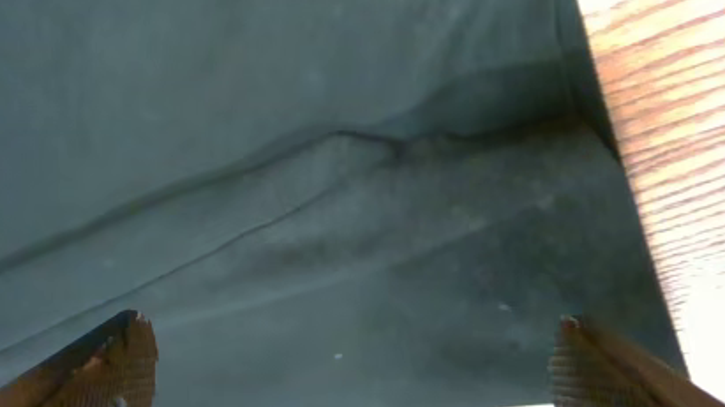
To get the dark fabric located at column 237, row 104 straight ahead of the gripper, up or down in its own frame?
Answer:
down
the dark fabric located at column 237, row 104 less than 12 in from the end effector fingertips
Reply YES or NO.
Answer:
YES
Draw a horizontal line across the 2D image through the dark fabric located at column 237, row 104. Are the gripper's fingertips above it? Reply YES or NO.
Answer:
NO
